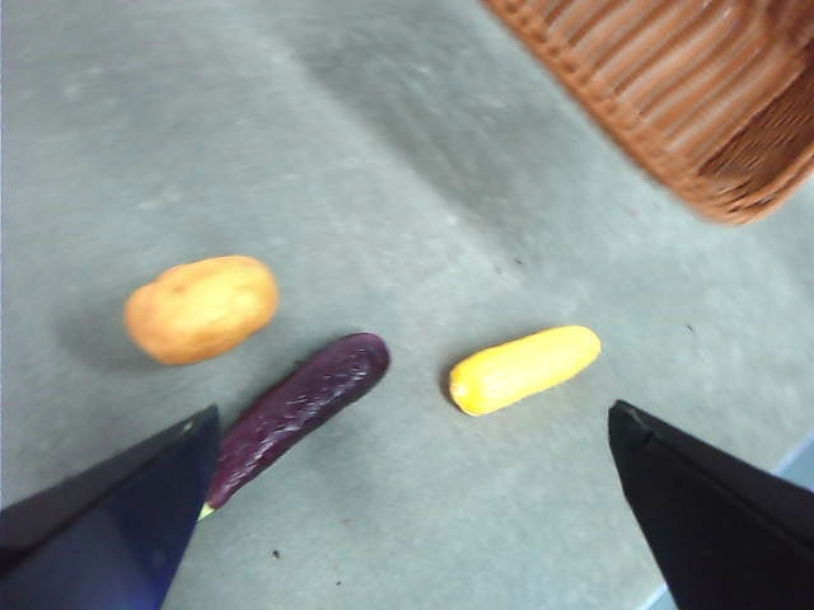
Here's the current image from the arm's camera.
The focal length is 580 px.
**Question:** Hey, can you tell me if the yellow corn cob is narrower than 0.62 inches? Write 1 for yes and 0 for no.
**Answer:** 0

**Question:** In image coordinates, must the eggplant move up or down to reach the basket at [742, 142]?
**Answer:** up

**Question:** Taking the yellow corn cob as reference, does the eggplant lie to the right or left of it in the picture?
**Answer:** left

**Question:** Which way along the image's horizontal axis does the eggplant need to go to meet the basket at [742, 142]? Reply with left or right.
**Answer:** right

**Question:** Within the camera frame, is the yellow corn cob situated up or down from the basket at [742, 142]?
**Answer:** down

